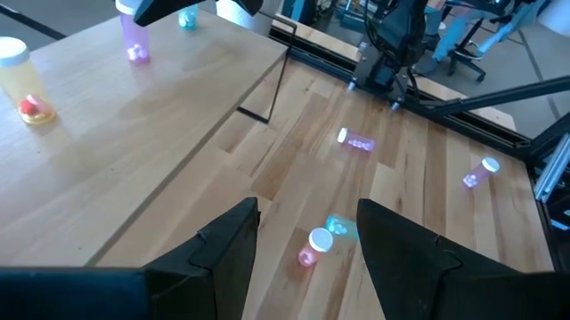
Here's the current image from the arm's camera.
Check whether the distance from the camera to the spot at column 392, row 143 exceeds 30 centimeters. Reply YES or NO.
YES
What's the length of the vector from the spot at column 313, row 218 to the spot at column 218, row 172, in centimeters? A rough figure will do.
15 centimeters
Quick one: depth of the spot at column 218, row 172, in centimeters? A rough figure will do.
42 centimeters
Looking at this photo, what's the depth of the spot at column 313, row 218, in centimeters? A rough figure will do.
41 centimeters
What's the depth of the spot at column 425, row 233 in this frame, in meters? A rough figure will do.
0.08 meters
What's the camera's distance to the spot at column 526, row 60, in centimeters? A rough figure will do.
305 centimeters
